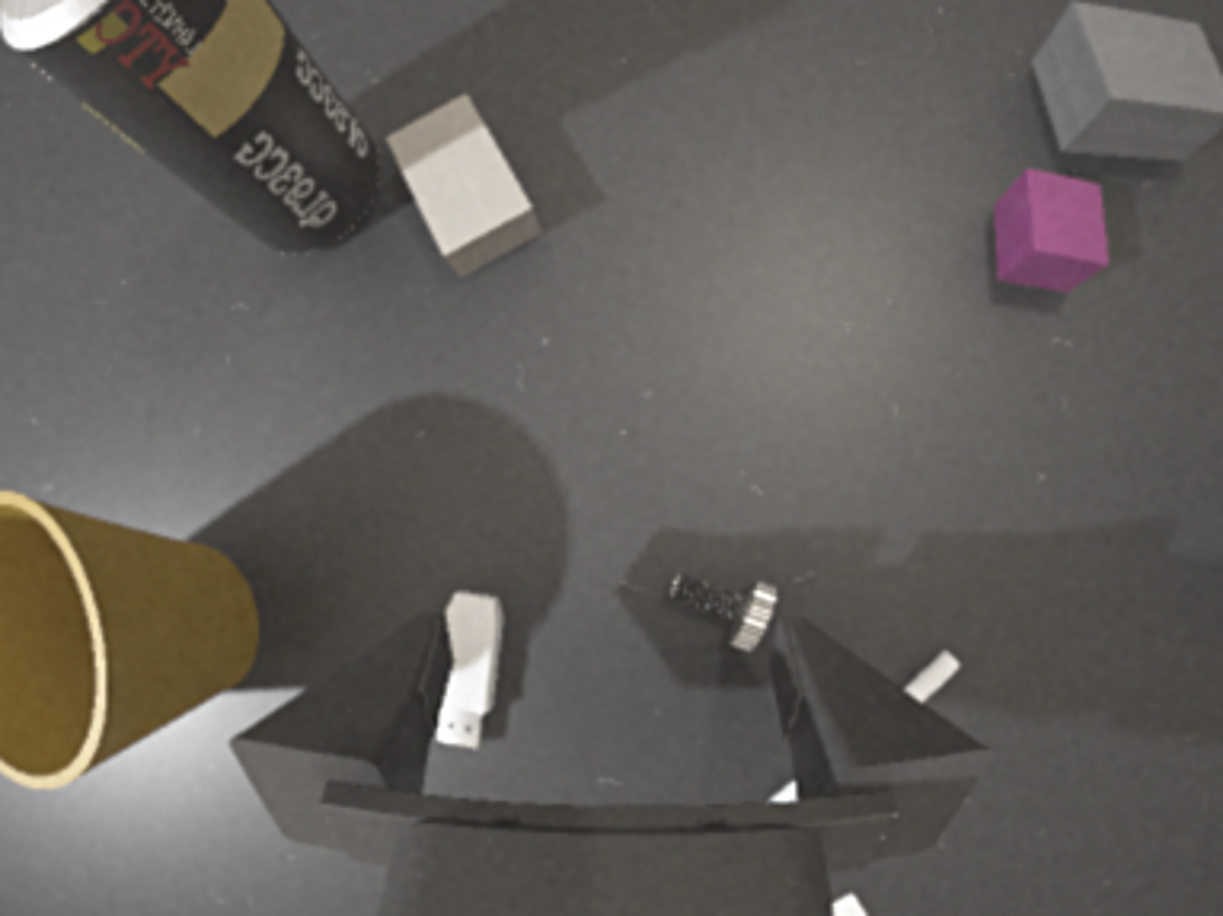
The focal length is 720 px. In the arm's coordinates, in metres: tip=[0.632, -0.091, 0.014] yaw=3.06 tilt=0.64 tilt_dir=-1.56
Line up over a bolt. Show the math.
Bolt: pixel (732, 608)
Spot straight below the gripper: (622, 621)
Offset right in the picture ≈ 0.030 m
Offset up in the picture ≈ 0.005 m
Picture right, in the arm's axes = (cos(yaw), sin(yaw)) = (cos(3.06), sin(3.06)) = (-0.997, 0.082)
Picture up, in the arm's axes = (-sin(yaw), cos(yaw)) = (-0.082, -0.997)
Move = offset right * picture right + offset up * picture up = 0.030 * (-0.997, 0.082) + 0.005 * (-0.082, -0.997) = (-0.030, -0.003) m
Target = tip + move = (0.632, -0.091) + (-0.030, -0.003) = (0.602, -0.094) m
Distance to move = sqrt((-0.030)^2 + (-0.003)^2) = 0.030 m
Already lined up (within 0.02 m)? 0.030 >= 0.02, so no
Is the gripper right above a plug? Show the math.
Plug: pixel (470, 668)
Spot straight below the gripper: (622, 621)
Offset right in the picture ≈ -0.042 m
Offset up in the picture ≈ -0.014 m
Picture right, in the arm's axes = (cos(yaw), sin(yaw)) = (cos(3.06), sin(3.06)) = (-0.997, 0.082)
Picture up, in the arm's axes = (-sin(yaw), cos(yaw)) = (-0.082, -0.997)
Move = offset right * picture right + offset up * picture up = -0.042 * (-0.997, 0.082) + (-0.014) * (-0.082, -0.997) = (0.043, 0.011) m
Target = tip + move = (0.632, -0.091) + (0.043, 0.011) = (0.675, -0.080) m
Distance to move = sqrt(0.043^2 + 0.011^2) = 0.044 m
Lined up (within 0.02 m)? 0.044 >= 0.02, so no
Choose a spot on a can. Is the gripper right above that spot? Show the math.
Can: pixel (189, 59)
Spot straight below the gripper: (622, 621)
Offset right in the picture ≈ -0.090 m
Offset up in the picture ≈ 0.121 m
Picture right, in the arm's axes = (cos(yaw), sin(yaw)) = (cos(3.06), sin(3.06)) = (-0.997, 0.082)
Picture up, in the arm's axes = (-sin(yaw), cos(yaw)) = (-0.082, -0.997)
Move = offset right * picture right + offset up * picture up = -0.090 * (-0.997, 0.082) + 0.121 * (-0.082, -0.997) = (0.080, -0.128) m
Target = tip + move = (0.632, -0.091) + (0.080, -0.128) = (0.712, -0.219) m
Distance to move = sqrt(0.080^2 + (-0.128)^2) = 0.151 m
Lined up (within 0.02 m)? 0.151 >= 0.02, so no
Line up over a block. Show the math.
Block: pixel (464, 186)
Spot straight below the gripper: (622, 621)
Offset right in the picture ≈ -0.047 m
Offset up in the picture ≈ 0.126 m
Picture right, in the arm's axes = (cos(yaw), sin(yaw)) = (cos(3.06), sin(3.06)) = (-0.997, 0.082)
Picture up, in the arm's axes = (-sin(yaw), cos(yaw)) = (-0.082, -0.997)
Move = offset right * picture right + offset up * picture up = -0.047 * (-0.997, 0.082) + 0.126 * (-0.082, -0.997) = (0.037, -0.129) m
Target = tip + move = (0.632, -0.091) + (0.037, -0.129) = (0.669, -0.220) m
Distance to move = sqrt(0.037^2 + (-0.129)^2) = 0.134 m
Already lined up (within 0.02 m)? 0.134 >= 0.02, so no
